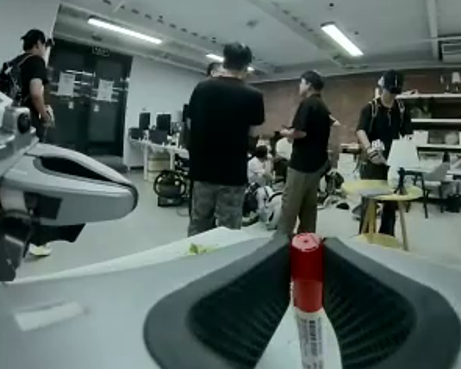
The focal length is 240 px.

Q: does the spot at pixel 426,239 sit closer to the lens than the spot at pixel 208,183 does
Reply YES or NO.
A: NO.
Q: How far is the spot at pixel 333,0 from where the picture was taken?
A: 2.06 m.
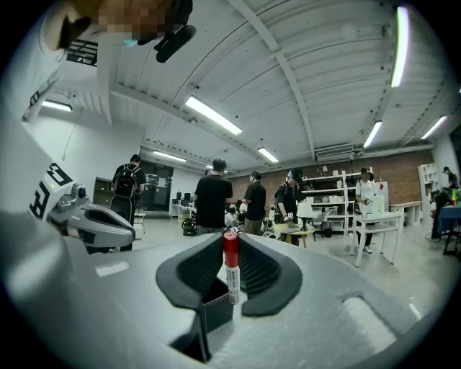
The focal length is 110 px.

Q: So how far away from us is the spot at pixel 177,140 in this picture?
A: 3.13 m.
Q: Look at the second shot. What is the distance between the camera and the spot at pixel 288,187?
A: 1.69 m.
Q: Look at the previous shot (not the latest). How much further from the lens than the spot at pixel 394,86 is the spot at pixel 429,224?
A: 0.74 m.
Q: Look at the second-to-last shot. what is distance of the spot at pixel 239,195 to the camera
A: 1.56 m.
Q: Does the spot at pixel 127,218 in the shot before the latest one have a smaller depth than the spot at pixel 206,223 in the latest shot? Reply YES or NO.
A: NO.
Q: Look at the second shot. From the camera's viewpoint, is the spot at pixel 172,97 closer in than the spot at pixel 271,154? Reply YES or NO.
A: YES.
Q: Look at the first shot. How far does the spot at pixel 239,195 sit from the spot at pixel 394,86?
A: 1.50 m.
